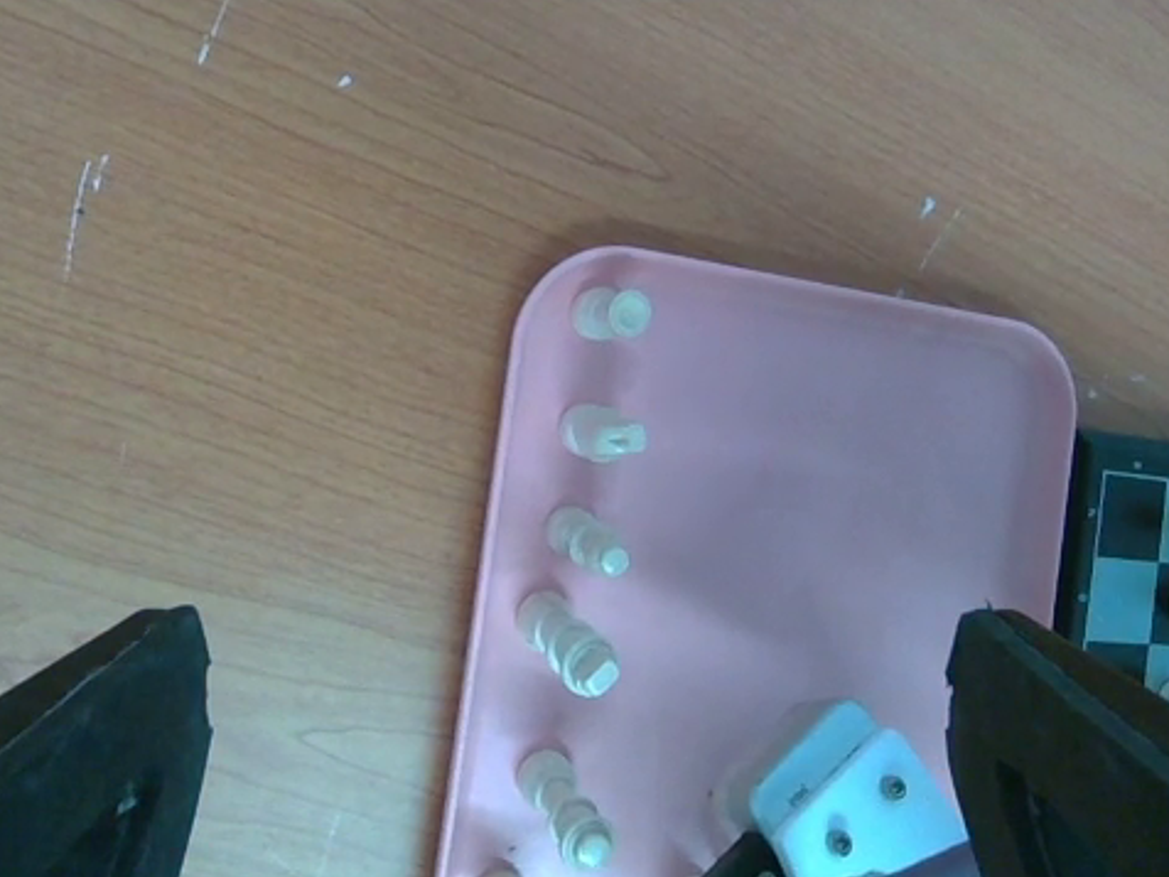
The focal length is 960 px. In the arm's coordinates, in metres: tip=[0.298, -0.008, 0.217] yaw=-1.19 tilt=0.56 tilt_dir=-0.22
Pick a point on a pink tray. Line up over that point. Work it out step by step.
Pink tray: at (846, 482)
Where the gripper would land: (352, 450)
Gap right in the image ~ 0.171 m
Gap up in the image ~ -0.017 m
Image right, in the arm's axes = (cos(yaw), sin(yaw)) = (cos(-1.19), sin(-1.19)) = (0.372, -0.928)
Image up, in the arm's axes = (-sin(yaw), cos(yaw)) = (0.928, 0.372)
Move = gap right * image right + gap up * image up = 0.171 * (0.372, -0.928) + (-0.017) * (0.928, 0.372) = (0.048, -0.165) m
Target = tip + move = (0.298, -0.008) + (0.048, -0.165) = (0.346, -0.173) m
Distance to move = sqrt(0.048**2 + (-0.165)**2) = 0.172 m
Lined up before moving (within 0.02 m)? 0.172 >= 0.02, so no
